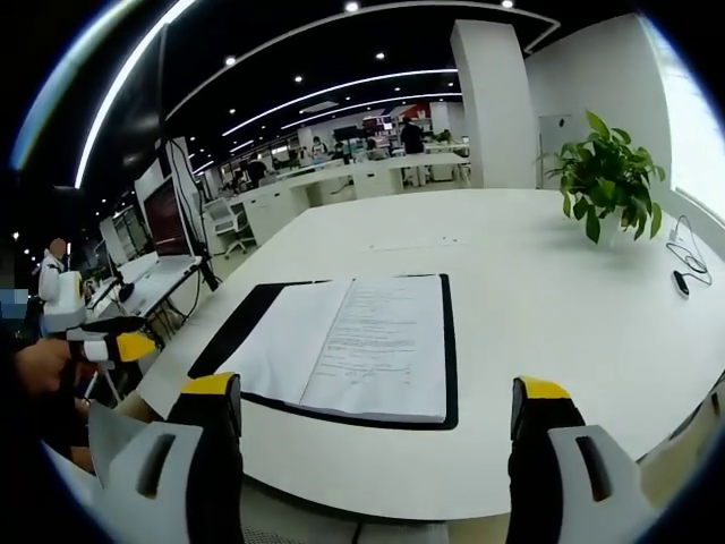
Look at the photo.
Give the depth of the folder near (341,341) relative to the camera. Answer in cm. 36.4 centimetres.
Give the depth of point (214,289) relative to the camera. Answer in cm. 71.6 centimetres.
Give the depth of point (432,269) relative to the camera. Answer in cm. 50.8 centimetres.
Give the depth of point (329,337) relative to the camera. Answer in cm. 37.9 centimetres.
Give the depth of point (393,354) relative to the camera. Answer in cm. 32.4 centimetres.
